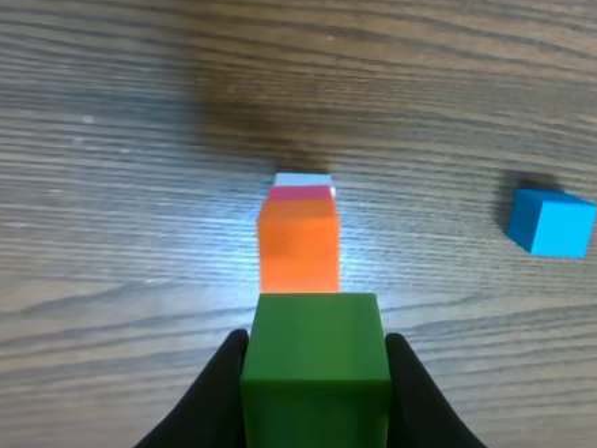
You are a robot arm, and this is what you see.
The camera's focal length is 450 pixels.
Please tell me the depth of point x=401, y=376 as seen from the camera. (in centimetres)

7.3

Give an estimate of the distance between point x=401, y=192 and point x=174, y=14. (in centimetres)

12.9

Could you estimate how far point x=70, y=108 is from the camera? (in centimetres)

20.2

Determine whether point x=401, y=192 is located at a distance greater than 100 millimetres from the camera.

Yes

